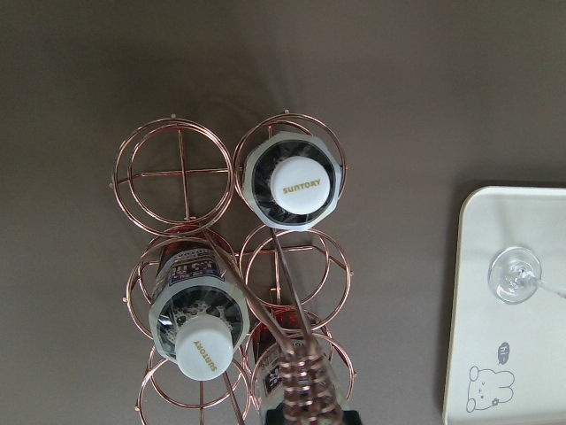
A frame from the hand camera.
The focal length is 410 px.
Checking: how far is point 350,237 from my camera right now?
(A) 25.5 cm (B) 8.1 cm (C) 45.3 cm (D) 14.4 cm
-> (C) 45.3 cm
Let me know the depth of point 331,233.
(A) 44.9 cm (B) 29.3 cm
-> (A) 44.9 cm
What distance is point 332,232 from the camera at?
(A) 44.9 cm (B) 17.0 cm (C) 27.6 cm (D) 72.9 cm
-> (A) 44.9 cm
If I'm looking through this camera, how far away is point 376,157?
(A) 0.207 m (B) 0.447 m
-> (B) 0.447 m
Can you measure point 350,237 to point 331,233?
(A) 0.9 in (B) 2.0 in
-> (A) 0.9 in
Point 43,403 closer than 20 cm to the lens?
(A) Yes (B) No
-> (B) No
